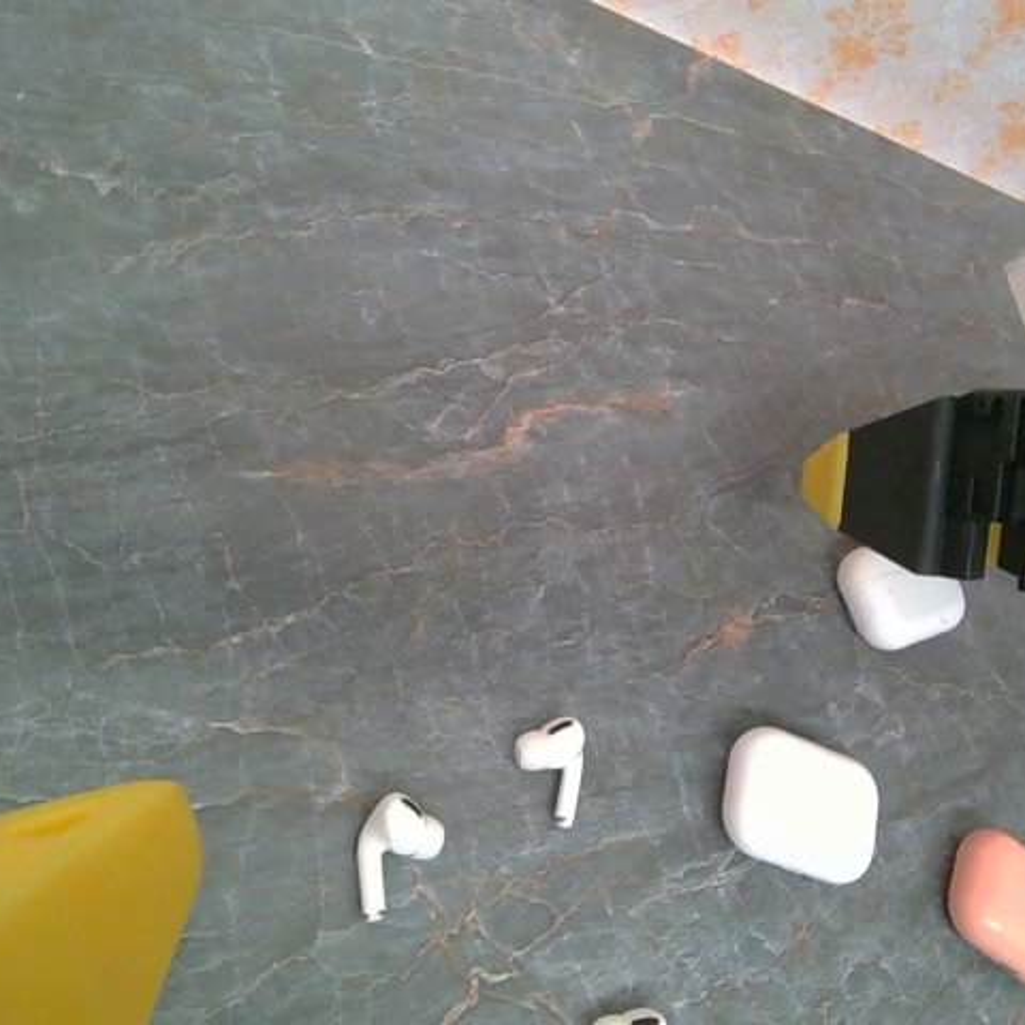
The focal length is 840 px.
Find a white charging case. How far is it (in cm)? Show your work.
Pixel: (801, 806)
Edges: (779, 866), (822, 748)
Size in pixels = √((822 - 779)² + (866 - 748)²) = 126 px
Physical size ≈ 4.4 cm
Depth = focal length × physical size / size in pixels = 840 × 4.4 / 126 = 29.3 cm
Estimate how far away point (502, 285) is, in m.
0.343
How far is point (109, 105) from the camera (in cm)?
29.6
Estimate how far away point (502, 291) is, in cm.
34.2
